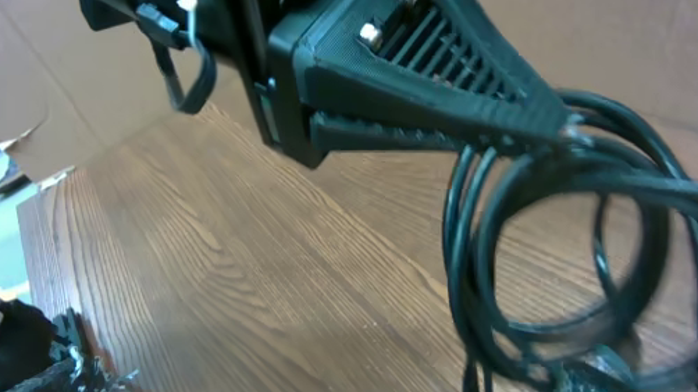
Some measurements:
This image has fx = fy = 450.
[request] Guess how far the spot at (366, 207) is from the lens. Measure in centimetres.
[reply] It's roughly 61.1 centimetres from the lens.
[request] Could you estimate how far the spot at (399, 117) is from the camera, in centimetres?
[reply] 13.3 centimetres or so.
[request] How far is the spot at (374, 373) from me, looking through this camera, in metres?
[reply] Approximately 0.439 metres.
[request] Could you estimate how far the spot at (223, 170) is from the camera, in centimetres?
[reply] Roughly 76.4 centimetres.
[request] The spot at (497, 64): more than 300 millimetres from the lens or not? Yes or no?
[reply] No
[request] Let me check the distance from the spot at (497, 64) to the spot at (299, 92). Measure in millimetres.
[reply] I get 59 millimetres.
